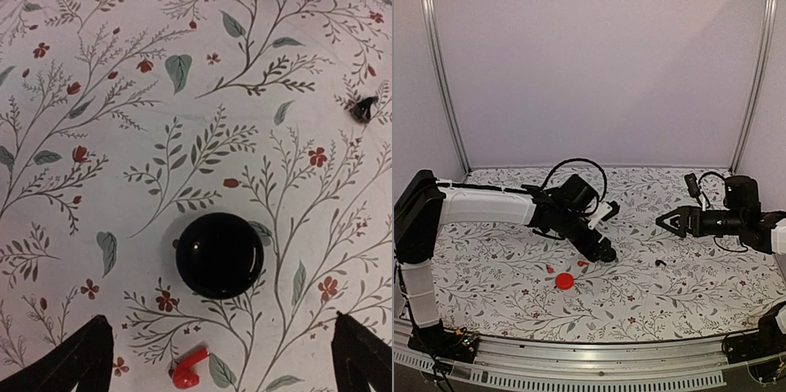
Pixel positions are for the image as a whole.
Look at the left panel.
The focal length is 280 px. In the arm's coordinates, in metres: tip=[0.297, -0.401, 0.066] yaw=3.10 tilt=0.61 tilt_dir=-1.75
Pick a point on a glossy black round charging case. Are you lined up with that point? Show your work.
Glossy black round charging case: at (219, 255)
Where the gripper would land if it went straight down: (214, 300)
Gap right in the image ≈ 0.003 m
Gap up in the image ≈ 0.025 m
Image right, in the arm's axes = (cos(yaw), sin(yaw)) = (cos(3.10), sin(3.10)) = (-0.999, 0.042)
Image up, in the arm's axes = (-sin(yaw), cos(yaw)) = (-0.042, -0.999)
Move = gap right × image right + gap up × image up = 0.003 × (-0.999, 0.042) + 0.025 × (-0.042, -0.999) = (-0.004, -0.025) m
New position = tip + move = (0.297, -0.401) + (-0.004, -0.025) = (0.293, -0.426) m
Distance to move = √((-0.004)² + (-0.025)²) = 0.025 m
Lined up (within 0.02 m)? 0.025 ≥ 0.02, so no
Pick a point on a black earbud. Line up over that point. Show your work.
Black earbud: at (363, 108)
Where the gripper would land if it went straight down: (214, 300)
Gap right in the image ≈ 0.108 m
Gap up in the image ≈ 0.124 m
Image right, in the arm's axes = (cos(yaw), sin(yaw)) = (cos(3.10), sin(3.10)) = (-0.999, 0.042)
Image up, in the arm's axes = (-sin(yaw), cos(yaw)) = (-0.042, -0.999)
Move = gap right × image right + gap up × image up = 0.108 × (-0.999, 0.042) + 0.124 × (-0.042, -0.999) = (-0.113, -0.119) m
New position = tip + move = (0.297, -0.401) + (-0.113, -0.119) = (0.184, -0.520) m
Distance to move = √((-0.113)² + (-0.119)²) = 0.164 m
Already lined up (within 0.02 m)? 0.164 ≥ 0.02, so no
